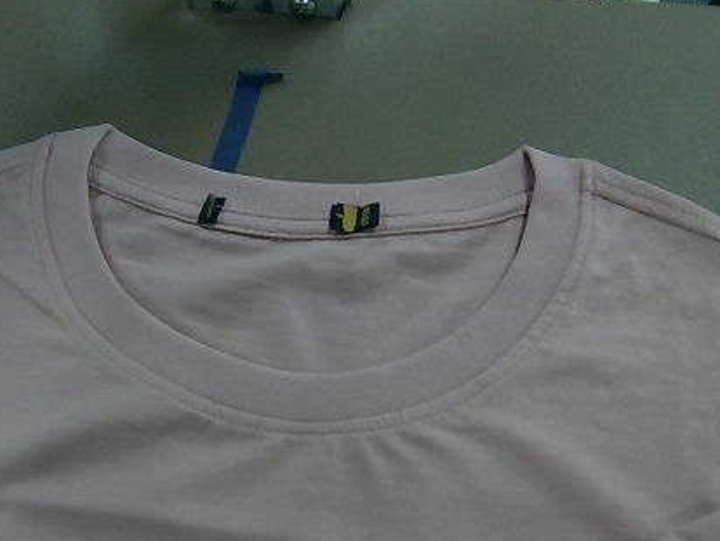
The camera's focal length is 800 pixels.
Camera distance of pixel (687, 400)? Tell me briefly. I'd estimate 24.2 cm.
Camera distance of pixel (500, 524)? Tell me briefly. I'd estimate 22.5 cm.
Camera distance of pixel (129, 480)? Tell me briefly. I'd estimate 23.4 cm.
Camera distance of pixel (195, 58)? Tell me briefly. I'd estimate 32.1 cm.
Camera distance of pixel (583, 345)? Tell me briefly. I'd estimate 25.2 cm.
